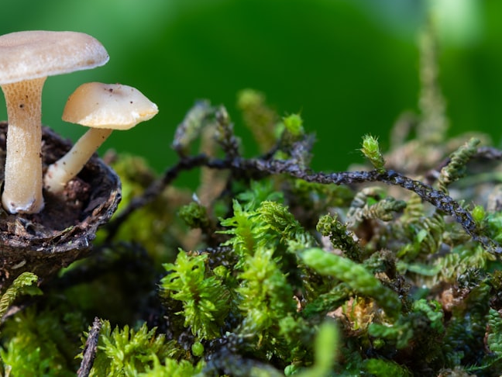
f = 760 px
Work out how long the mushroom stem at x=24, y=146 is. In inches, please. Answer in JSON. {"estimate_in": 0.7}
